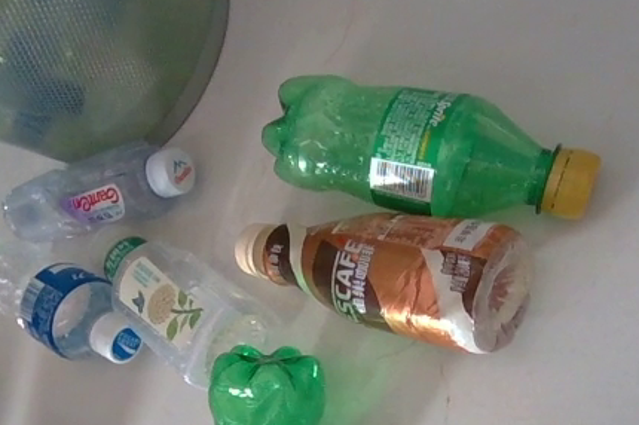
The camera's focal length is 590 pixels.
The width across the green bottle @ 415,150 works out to 0.056 metres.
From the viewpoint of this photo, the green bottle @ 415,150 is 0.266 metres away.
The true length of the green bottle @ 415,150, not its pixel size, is 0.159 metres.
